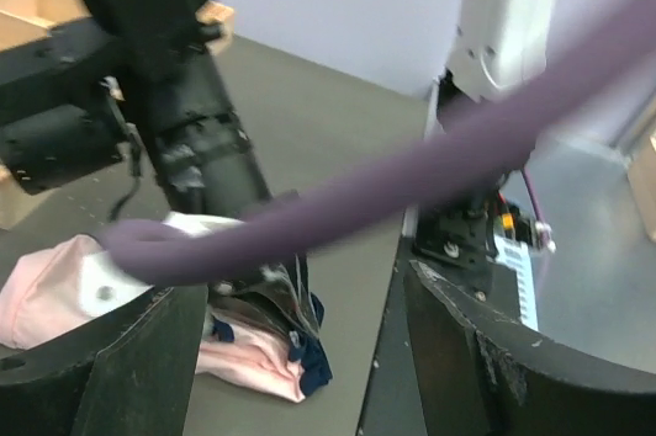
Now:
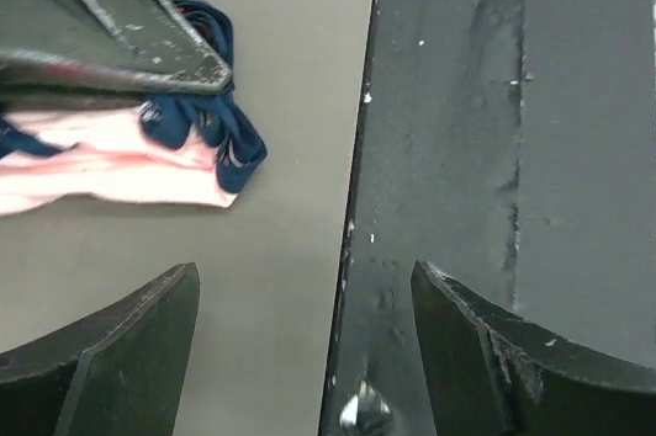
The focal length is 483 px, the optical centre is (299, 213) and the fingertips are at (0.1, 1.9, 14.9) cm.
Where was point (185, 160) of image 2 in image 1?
[284, 371]
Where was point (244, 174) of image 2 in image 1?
[314, 387]
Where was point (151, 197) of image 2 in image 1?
[256, 385]
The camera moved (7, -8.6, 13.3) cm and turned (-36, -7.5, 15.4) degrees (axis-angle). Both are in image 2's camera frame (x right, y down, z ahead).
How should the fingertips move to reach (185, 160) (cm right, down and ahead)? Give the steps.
In image 1: (284, 371)
Lens distortion: small
Corrected for the turn = (284, 371) rotated by (36, 7.5, -15.4) degrees = (349, 50)
Shift in x = 349 - 185 = 164 px
Pixels from centre = 349 - 299 = 50 px
Depth = (focal length * move right - pixels from centre * move ahead) / shift = (483 * 7 - 50 * 13.3) / 164 = (3381 - 665) / 164 = 2716 / 164 = 16.6 cm
Right of the camera = (x - centre x) * depth / focal length = (185 - 299) * 16.6 / 483 = -3.9 cm
Down from the camera = (y - centre y) * depth / focal length = (160 - 213) * 16.6 / 483 = -1.8 cm
From the fingertips = (right, down, depth) - fingertips = (-3.9, -1.8, 16.6) - (0.1, 1.9, 14.9) = (-4.0, -3.7, 1.7) cm
If I closed now, would that point be between the fingertips? no
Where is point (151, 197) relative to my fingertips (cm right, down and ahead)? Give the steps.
In image 1: (256, 385)
Lens distortion: small
Corrected for the turn = (256, 385) rotated by (36, 7.5, -15.4) degrees = (326, 71)
Shift in x = 326 - 151 = 175 px
Pixels from centre = 326 - 299 = 27 px
Depth = (focal length * move right - pixels from centre * move ahead) / shift = (483 * 7 - 27 * 13.3) / 175 = (3381 - 359.1) / 175 = 3021.9 / 175 = 17.3 cm
Right of the camera = (x - centre x) * depth / focal length = (151 - 299) * 17.3 / 483 = -5.3 cm
Down from the camera = (y - centre y) * depth / focal length = (197 - 213) * 17.3 / 483 = -0.6 cm
From the fingertips = (right, down, depth) - fingertips = (-5.3, -0.6, 17.3) - (0.1, 1.9, 14.9) = (-5.4, -2.5, 2.4) cm
If I closed now, would that point be between the fingertips? no
